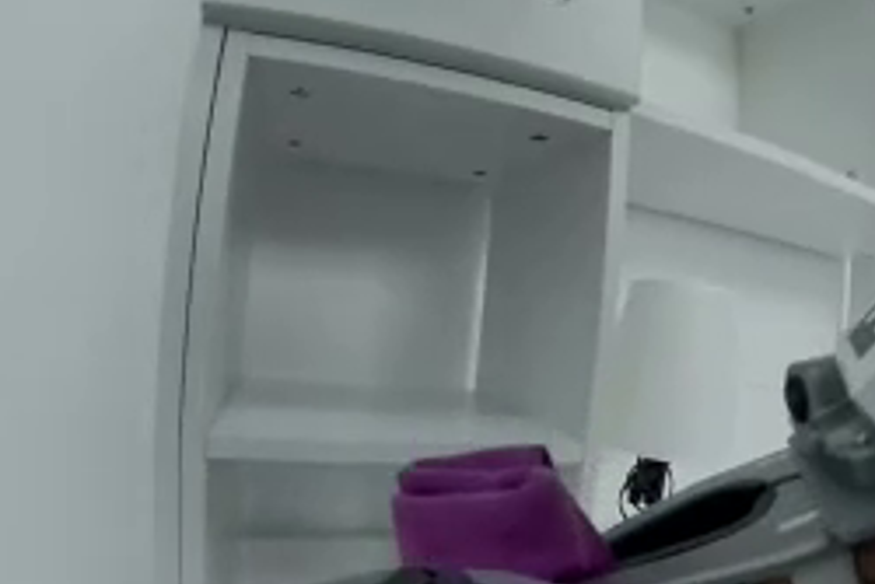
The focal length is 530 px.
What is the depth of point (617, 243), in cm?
36.1
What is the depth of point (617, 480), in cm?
66.0
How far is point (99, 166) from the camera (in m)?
0.47
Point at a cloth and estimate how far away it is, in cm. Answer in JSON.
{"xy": [488, 508], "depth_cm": 17.4}
